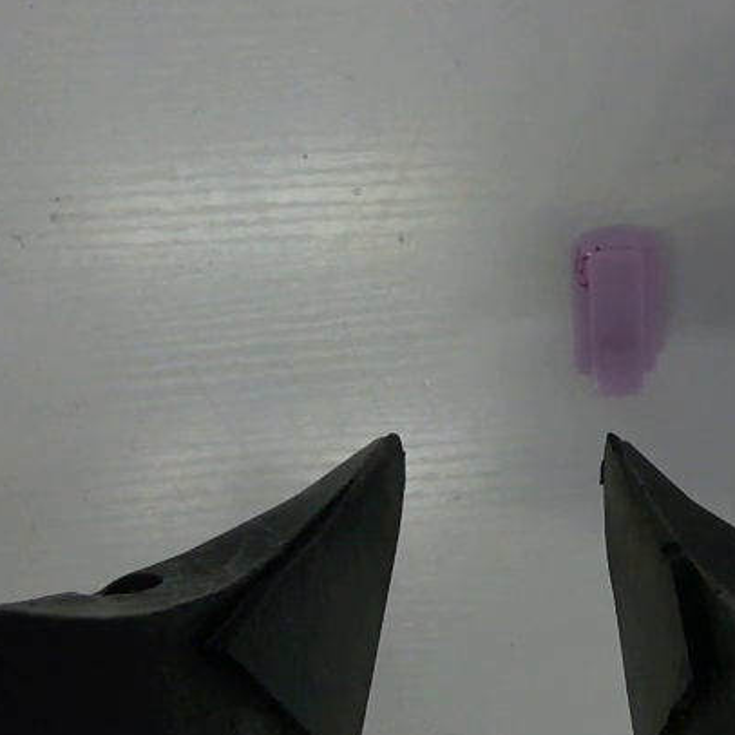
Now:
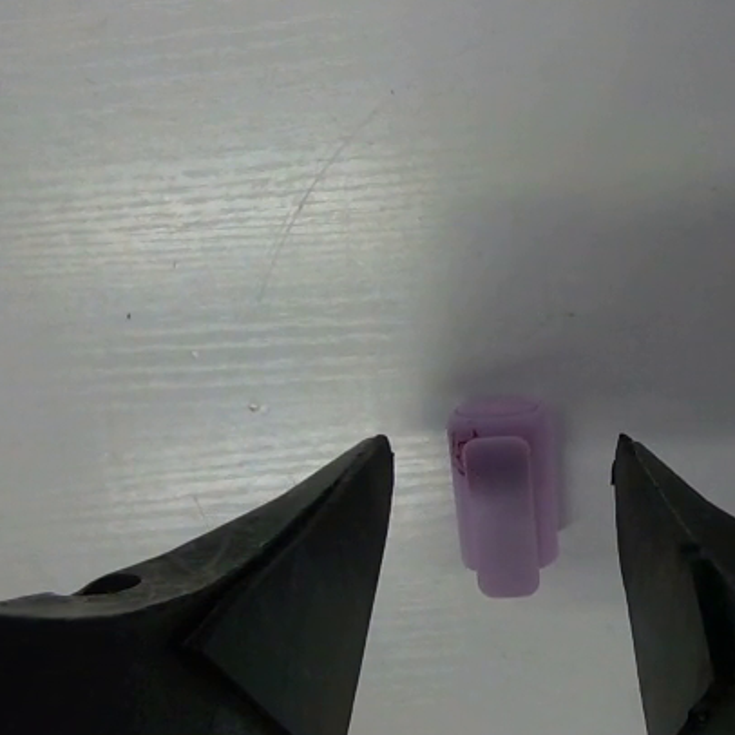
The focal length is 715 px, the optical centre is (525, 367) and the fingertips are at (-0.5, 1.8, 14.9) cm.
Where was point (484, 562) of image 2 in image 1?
[600, 361]
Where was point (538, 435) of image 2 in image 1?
[649, 250]
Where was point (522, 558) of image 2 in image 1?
[633, 358]
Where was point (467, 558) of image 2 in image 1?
[585, 360]
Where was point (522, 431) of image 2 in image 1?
[636, 248]
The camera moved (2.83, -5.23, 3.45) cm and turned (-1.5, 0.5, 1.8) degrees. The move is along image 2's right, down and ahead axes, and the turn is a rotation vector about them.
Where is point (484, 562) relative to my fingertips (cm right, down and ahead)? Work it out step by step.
In image 1: (600, 361)
Lens distortion: small
With the camera's turn undone = (600, 361) rotated by (1.5, -0.5, -1.8) degrees = (593, 340)
Disparity in y = 340 - 562 = -222 px
Pixels from centre = 340 - 367 = -27 px
Depth = (focal length * move down - pixels from centre * move ahead) / disparity = (715 * (-5.23) - (-27) * 3.45) / (-222) = (-3739.45 - (-93.15)) / (-222) = -3646.3 / (-222) = 16.4 cm
Right of the camera = (x - centre x) * depth / focal length = (484 - 525) * 16.4 / 715 = -0.9 cm
Down from the camera = (y - centre y) * depth / focal length = (562 - 367) * 16.4 / 715 = 4.5 cm
From the fingertips = (right, down, depth) - fingertips = (-0.9, 4.5, 16.4) - (-0.5, 1.8, 14.9) = (-0.4, 2.7, 1.5) cm
Would closing now pinch that exact spot? no
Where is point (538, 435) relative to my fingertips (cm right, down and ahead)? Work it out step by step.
In image 1: (649, 250)
Lens distortion: small
With the camera's turn undone = (649, 250) rotated by (1.5, -0.5, -1.8) degrees = (639, 227)
Disparity in y = 227 - 435 = -208 px
Pixels from centre = 227 - 367 = -140 px
Depth = (focal length * move down - pixels from centre * move ahead) / disparity = (715 * (-5.23) - (-140) * 3.45) / (-208) = (-3739.45 - (-483)) / (-208) = -3256.45 / (-208) = 15.7 cm
Right of the camera = (x - centre x) * depth / focal length = (538 - 525) * 15.7 / 715 = 0.3 cm
Down from the camera = (y - centre y) * depth / focal length = (435 - 367) * 15.7 / 715 = 1.5 cm
From the fingertips = (right, down, depth) - fingertips = (0.3, 1.5, 15.7) - (-0.5, 1.8, 14.9) = (0.8, -0.3, 0.8) cm
Would closing now pinch that exact spot? maybe
